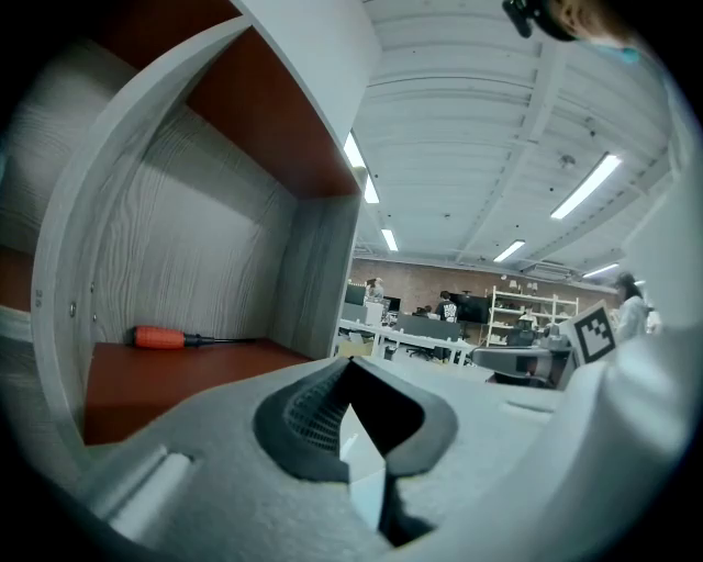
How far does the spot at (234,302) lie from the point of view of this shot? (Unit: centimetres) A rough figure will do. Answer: I'd estimate 20 centimetres.
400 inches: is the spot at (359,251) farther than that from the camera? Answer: no
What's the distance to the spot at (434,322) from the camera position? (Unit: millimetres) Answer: Looks like 1892 millimetres.
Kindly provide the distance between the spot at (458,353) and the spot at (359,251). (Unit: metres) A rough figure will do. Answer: It's about 4.09 metres.
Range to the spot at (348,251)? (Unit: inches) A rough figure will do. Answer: Maybe 9 inches.
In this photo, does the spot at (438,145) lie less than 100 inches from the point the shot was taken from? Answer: yes
